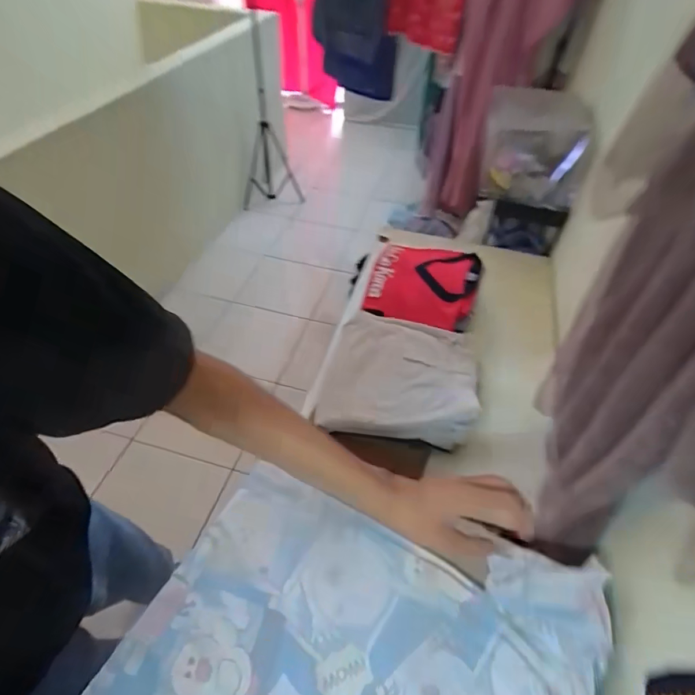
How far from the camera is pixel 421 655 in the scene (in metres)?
0.492

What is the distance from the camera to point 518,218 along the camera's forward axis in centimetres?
127.6

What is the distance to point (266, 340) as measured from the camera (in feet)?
7.440

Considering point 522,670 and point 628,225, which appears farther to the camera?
point 628,225

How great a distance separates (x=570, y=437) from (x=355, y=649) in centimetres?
42.7

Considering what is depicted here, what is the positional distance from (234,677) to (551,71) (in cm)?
193.8

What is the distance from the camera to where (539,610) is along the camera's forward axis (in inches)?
20.16

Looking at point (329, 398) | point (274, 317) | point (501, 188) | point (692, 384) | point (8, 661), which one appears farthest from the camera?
point (274, 317)

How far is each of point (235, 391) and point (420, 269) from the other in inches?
27.17

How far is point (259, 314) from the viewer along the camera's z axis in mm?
2224

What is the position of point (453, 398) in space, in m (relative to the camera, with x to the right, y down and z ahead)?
(0.190, 0.092, 0.793)

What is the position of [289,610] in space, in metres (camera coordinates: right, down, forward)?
(-0.068, 0.308, 0.515)

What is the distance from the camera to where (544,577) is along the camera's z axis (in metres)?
0.534

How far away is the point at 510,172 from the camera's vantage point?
124.2 cm

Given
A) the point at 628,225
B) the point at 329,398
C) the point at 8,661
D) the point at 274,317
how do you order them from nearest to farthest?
1. the point at 8,661
2. the point at 628,225
3. the point at 329,398
4. the point at 274,317

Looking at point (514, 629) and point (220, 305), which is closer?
point (514, 629)

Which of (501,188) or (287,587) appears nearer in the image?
(287,587)

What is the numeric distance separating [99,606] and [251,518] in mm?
345

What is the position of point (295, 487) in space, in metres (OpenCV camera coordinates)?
(-0.075, 0.201, 0.633)

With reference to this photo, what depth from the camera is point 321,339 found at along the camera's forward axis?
7.079ft

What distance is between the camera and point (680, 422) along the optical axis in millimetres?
386

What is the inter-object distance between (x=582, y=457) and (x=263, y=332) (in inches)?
71.97

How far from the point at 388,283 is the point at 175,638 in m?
0.762
